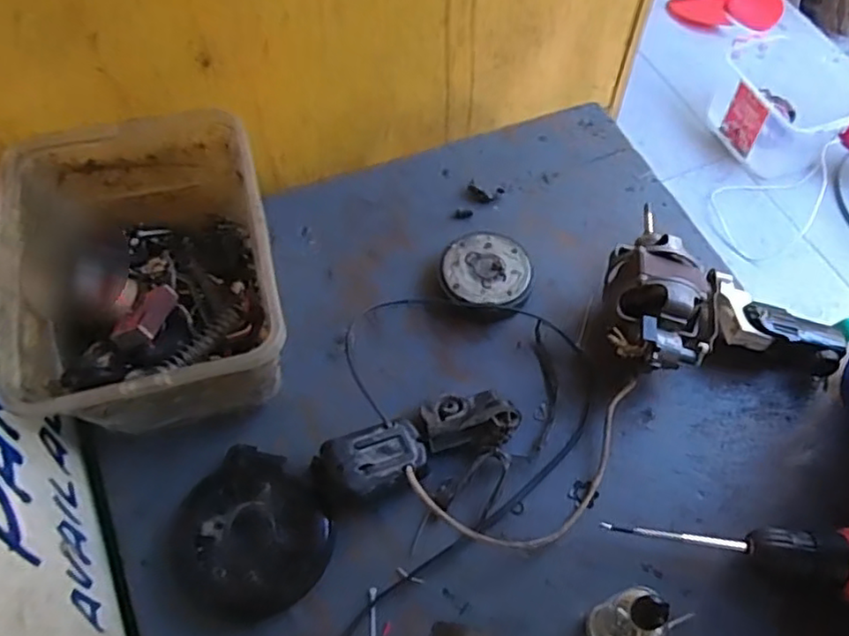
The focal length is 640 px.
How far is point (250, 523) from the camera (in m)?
0.515
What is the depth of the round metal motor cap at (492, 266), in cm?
66.2
